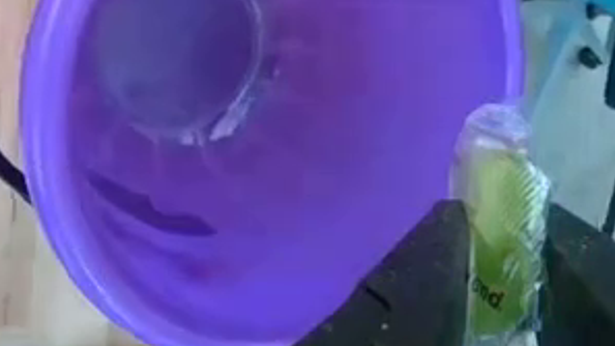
- Is the camera closer to point (x=324, y=104) than to point (x=266, y=274)?
- no
- please estimate depth for point (x=386, y=185)
[m]
- 0.248 metres
- Depth ordering question: point (x=392, y=152) in front of point (x=547, y=17) relative to the camera?
- yes
- Would point (x=332, y=237) be more than 0.6 metres from the camera in this shot?
- no
- Tell me the distance between the camera and point (x=340, y=299). [m]
- 0.229 metres
- Work out how far point (x=392, y=152) is from point (x=324, y=104). [m]
- 0.044 metres
